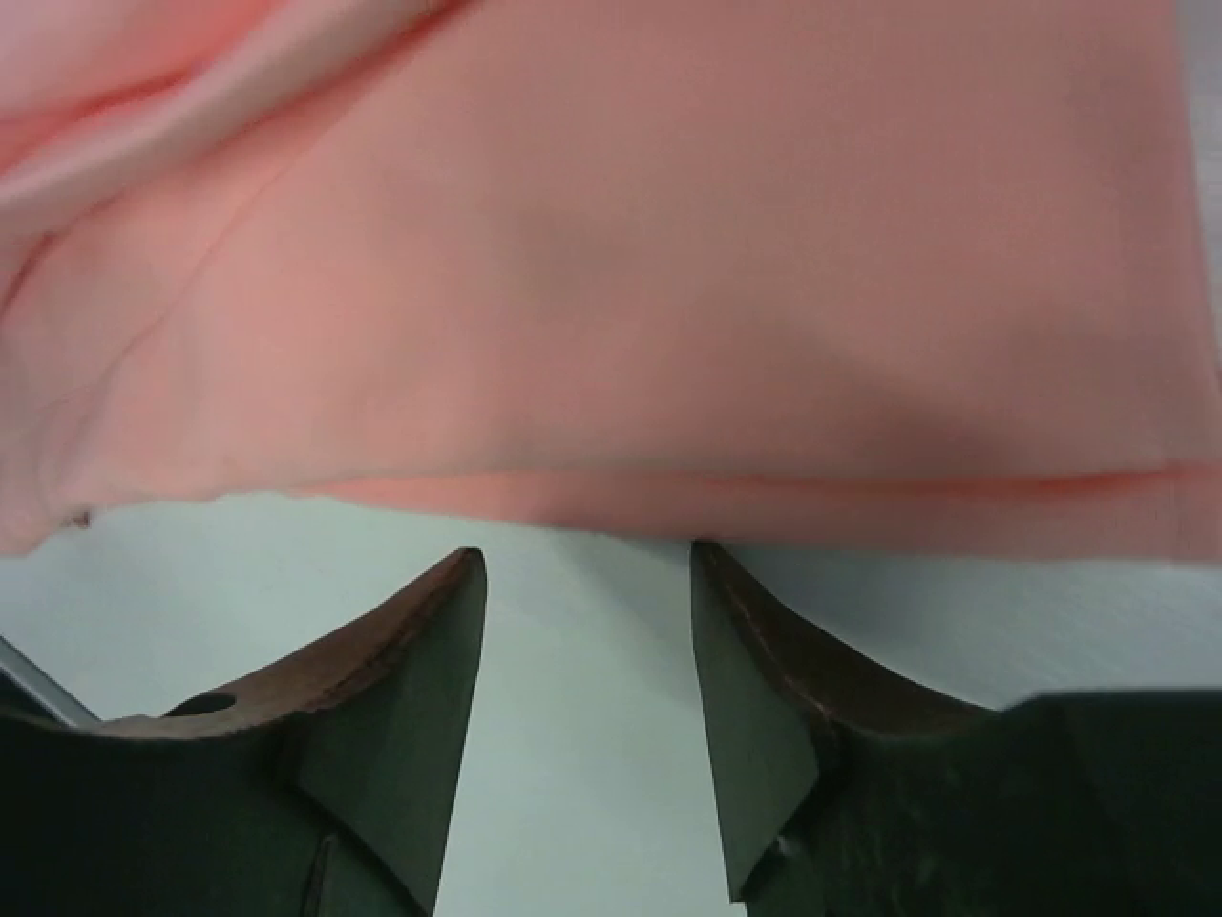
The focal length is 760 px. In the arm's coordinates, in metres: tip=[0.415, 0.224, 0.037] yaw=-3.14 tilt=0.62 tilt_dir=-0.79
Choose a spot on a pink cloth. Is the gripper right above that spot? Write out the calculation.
Pink cloth: pixel (833, 272)
Spot straight below the gripper: (616, 532)
Offset right in the image ≈ 0.039 m
Offset up in the image ≈ 0.057 m
Image right, in the arm's axes = (cos(yaw), sin(yaw)) = (cos(-3.14), sin(-3.14)) = (-1.000, -0.002)
Image up, in the arm's axes = (-sin(yaw), cos(yaw)) = (0.002, -1.000)
Move = offset right · image right + offset up · image up = 0.039 · (-1.000, -0.002) + 0.057 · (0.002, -1.000) = (-0.039, -0.057) m
Goal = tip + move = (0.415, 0.224) + (-0.039, -0.057) = (0.376, 0.167) m
Length of the move = √((-0.039)² + (-0.057)²) = 0.069 m
Lined up (within 0.02 m)? 0.069 ≥ 0.02, so no
